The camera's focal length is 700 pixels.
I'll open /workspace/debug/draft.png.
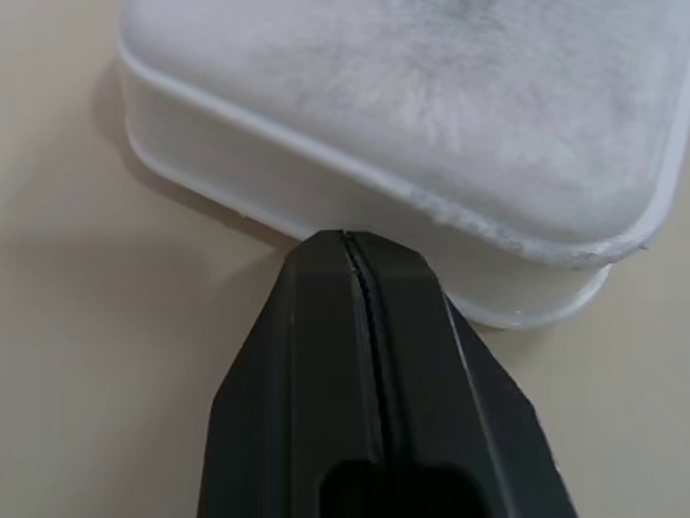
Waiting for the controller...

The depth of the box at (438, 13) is 96 mm.
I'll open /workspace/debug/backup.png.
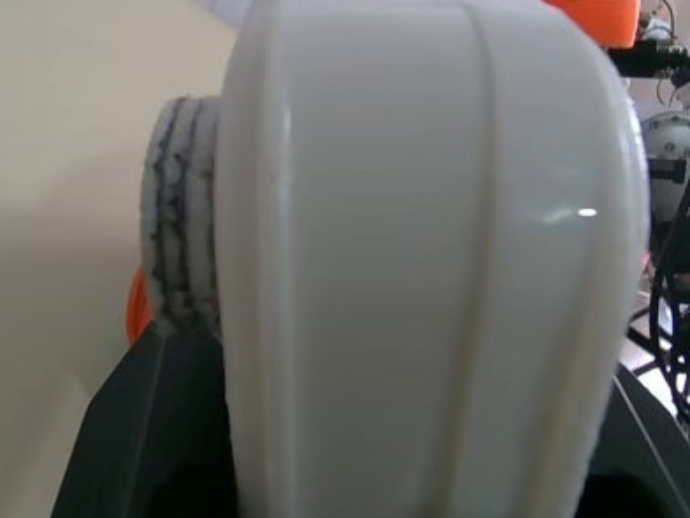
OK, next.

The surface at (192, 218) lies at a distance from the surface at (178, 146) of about 7 mm.
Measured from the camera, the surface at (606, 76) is 64 mm away.
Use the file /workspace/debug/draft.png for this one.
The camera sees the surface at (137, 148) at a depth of 105 mm.
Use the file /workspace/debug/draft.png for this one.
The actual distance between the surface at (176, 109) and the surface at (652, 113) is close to 63 mm.
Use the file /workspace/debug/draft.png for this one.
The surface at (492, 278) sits 93 mm from the camera.
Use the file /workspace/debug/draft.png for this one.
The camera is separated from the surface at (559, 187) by 83 mm.
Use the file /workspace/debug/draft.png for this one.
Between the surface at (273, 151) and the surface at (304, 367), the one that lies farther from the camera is the surface at (273, 151).
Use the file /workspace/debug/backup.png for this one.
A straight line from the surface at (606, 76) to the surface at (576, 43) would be 4 mm long.
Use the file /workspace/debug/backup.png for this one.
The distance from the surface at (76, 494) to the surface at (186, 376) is 15 mm.
